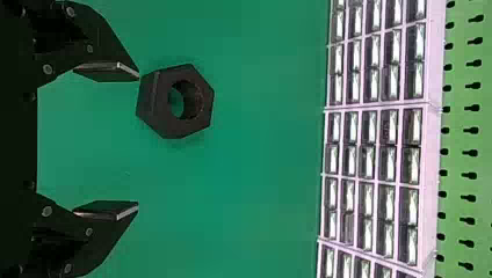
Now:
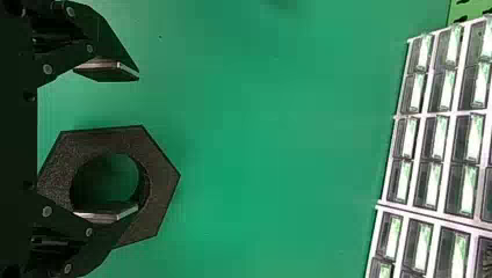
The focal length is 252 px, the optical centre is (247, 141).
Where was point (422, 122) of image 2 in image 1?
[345, 46]
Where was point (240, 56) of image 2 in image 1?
[222, 14]
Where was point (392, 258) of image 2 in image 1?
[337, 140]
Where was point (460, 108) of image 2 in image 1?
[366, 32]
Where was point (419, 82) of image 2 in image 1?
[340, 17]
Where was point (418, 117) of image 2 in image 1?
[342, 43]
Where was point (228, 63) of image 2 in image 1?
[216, 20]
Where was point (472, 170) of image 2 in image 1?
[376, 72]
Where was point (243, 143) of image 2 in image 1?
[235, 74]
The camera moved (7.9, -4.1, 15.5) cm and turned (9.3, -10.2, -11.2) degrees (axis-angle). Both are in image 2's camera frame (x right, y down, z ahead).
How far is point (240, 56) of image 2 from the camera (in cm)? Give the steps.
Match in image 1: (222, 14)
Lens distortion: small
Without the rotation = (222, 14) rotated by (-9.3, 10.2, 11.2) degrees = (287, 63)
Parallax in x = 287 - 240 = 47 px
Pixels from centre = 287 - 247 = 40 px
Depth = (focal length * move right - pixels from centre * move ahead) / parallax = (252 * 7.9 - 40 * 15.5) / 47 = (1990.8 - 620) / 47 = 1370.8 / 47 = 29.2 cm
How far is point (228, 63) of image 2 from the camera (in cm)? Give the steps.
Match in image 1: (216, 20)
Lens distortion: small
Without the rotation = (216, 20) rotated by (-9.3, 10.2, 11.2) degrees = (280, 68)
Parallax in x = 280 - 228 = 52 px
Pixels from centre = 280 - 247 = 33 px
Depth = (focal length * move right - pixels from centre * move ahead) / parallax = (252 * 7.9 - 33 * 15.5) / 52 = (1990.8 - 511.5) / 52 = 1479.3 / 52 = 28.4 cm
